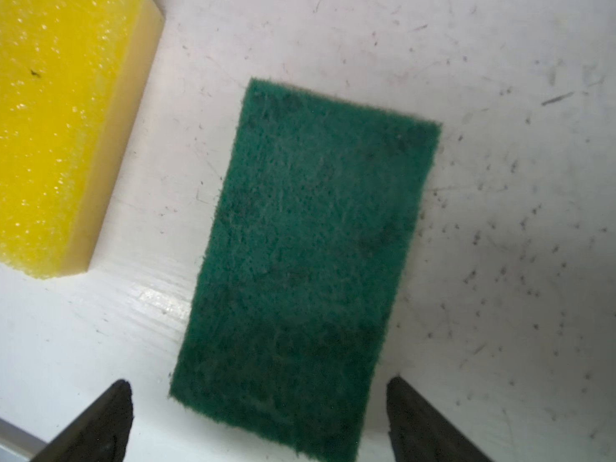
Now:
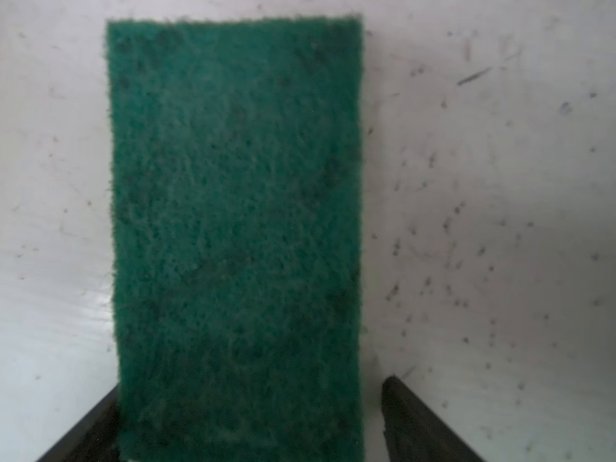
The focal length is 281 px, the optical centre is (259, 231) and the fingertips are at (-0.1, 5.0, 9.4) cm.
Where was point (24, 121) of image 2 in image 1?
[178, 111]
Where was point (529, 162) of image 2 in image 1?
[605, 175]
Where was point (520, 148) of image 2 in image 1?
[597, 162]
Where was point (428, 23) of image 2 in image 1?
[518, 53]
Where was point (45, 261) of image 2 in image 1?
[180, 221]
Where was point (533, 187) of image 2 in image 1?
[608, 198]
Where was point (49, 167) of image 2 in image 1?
[193, 147]
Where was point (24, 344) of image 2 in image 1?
[155, 284]
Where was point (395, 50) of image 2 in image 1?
[487, 73]
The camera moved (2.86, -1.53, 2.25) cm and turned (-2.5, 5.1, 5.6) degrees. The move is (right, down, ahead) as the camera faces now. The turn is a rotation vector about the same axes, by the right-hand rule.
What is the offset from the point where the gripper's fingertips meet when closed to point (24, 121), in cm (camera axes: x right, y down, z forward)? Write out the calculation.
Match in image 1: (178, 111)
Lens distortion: small
Without the rotation = (178, 111) rotated by (2.5, -5.1, -5.6) degrees = (136, 102)
Disparity in x = 136 - 24 = 112 px
Pixels from centre = 136 - 259 = -123 px
Depth = (focal length · move right - pixels from centre · move ahead) / disparity = (281 · 2.86 - (-123) · 2.25) / 112 = (803.66 - (-276.75)) / 112 = 1080.41 / 112 = 9.6 cm
Right of the camera ≈ -8.1 cm
Down from the camera ≈ -3.6 cm
From the fingertips = (right, down, depth) - fingertips = (-8.1, -3.6, 9.6) - (-0.1, 5.0, 9.4) = (-8.0, -8.6, 0.2) cm
Between the fingers? no
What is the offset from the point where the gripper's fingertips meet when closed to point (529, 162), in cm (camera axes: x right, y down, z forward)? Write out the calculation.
Match in image 1: (605, 175)
Lens distortion: small
Without the rotation = (605, 175) rotated by (2.5, -5.1, -5.6) degrees = (545, 138)
Disparity in y = 138 - 162 = -24 px
Pixels from centre = 138 - 231 = -93 px
Depth = (focal length · move down - pixels from centre · move ahead) / disparity = (281 · (-1.53) - (-93) · 2.25) / (-24) = (-429.93 - (-209.25)) / (-24) = -220.68 / (-24) = 9.2 cm
Right of the camera = (x - centre x) · depth / focal length = (529 - 259) · 9.2 / 281 = 8.8 cm
Down from the camera = (y - centre y) · depth / focal length = (162 - 231) · 9.2 / 281 = -2.3 cm
From the fingertips = (right, down, depth) - fingertips = (8.8, -2.3, 9.2) - (-0.1, 5.0, 9.4) = (8.9, -7.3, -0.2) cm
Between the fingers? no
